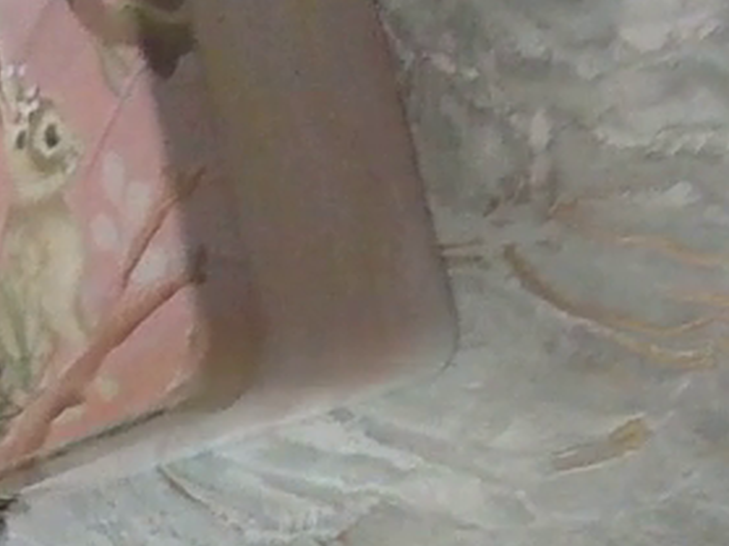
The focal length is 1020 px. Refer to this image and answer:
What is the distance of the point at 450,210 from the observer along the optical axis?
24.4 centimetres

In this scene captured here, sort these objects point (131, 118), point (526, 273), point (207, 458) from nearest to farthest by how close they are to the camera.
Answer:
point (131, 118)
point (526, 273)
point (207, 458)

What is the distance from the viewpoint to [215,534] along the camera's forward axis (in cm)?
29.0

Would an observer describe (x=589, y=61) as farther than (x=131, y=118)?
Yes

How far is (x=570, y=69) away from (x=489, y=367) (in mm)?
69

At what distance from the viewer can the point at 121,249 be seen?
0.18 m

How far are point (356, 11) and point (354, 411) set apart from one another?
3.85 inches

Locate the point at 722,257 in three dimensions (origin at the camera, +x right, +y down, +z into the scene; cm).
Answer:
(7.2, -0.3, 20.3)

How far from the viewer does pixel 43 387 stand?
198mm

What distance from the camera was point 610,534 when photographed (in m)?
0.22

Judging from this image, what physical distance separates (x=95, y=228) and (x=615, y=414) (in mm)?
113

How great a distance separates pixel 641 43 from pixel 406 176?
6.1cm

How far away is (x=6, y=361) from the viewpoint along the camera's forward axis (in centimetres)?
20.6

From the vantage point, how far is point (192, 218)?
17.8 centimetres

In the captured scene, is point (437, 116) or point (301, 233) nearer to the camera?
point (301, 233)

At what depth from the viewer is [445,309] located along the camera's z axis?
23.9 cm

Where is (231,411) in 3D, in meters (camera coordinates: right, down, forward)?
(-0.025, 0.026, 0.188)

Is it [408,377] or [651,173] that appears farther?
[408,377]

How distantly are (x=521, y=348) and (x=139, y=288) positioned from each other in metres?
0.09

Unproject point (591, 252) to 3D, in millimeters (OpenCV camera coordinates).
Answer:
(49, -4, 221)

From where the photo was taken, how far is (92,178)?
190mm

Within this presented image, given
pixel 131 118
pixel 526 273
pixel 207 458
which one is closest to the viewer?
pixel 131 118

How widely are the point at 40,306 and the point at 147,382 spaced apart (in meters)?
0.03
